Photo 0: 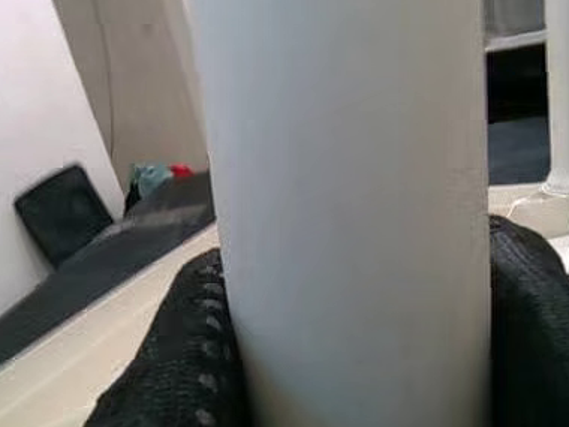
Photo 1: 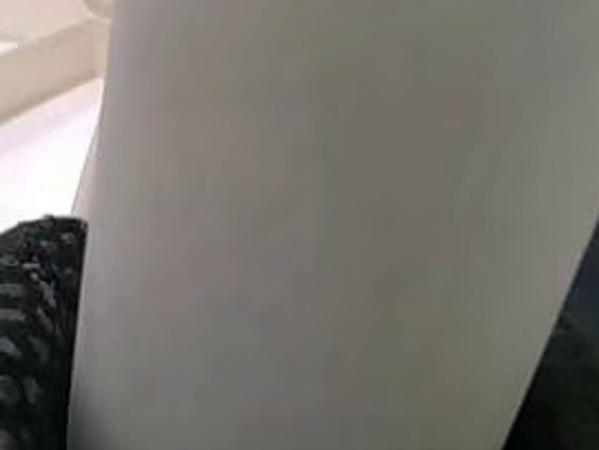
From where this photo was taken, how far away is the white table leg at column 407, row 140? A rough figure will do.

5 cm

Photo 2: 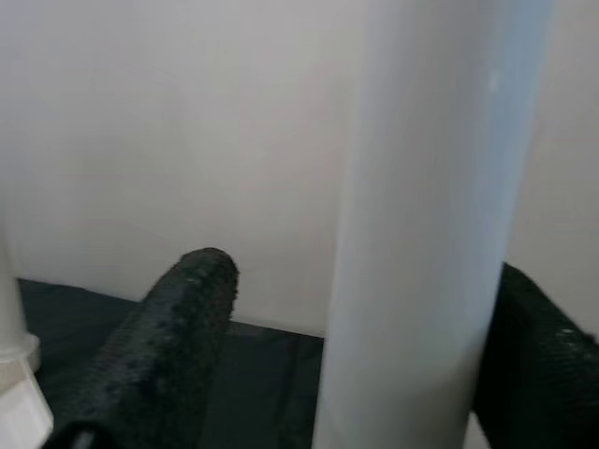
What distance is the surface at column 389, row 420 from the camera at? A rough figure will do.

7 cm

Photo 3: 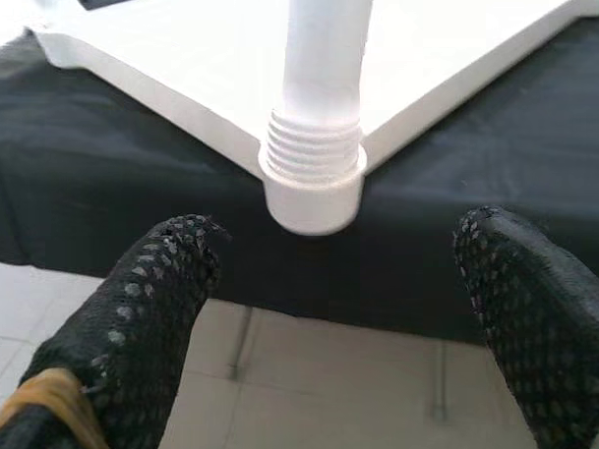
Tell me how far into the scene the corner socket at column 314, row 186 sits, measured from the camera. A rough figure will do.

20 cm

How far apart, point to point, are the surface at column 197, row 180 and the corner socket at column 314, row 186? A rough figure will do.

10 cm

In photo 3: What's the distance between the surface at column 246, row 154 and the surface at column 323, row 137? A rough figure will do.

7 cm

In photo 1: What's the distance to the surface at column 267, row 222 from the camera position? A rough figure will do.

5 cm

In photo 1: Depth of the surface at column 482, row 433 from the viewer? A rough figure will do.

6 cm

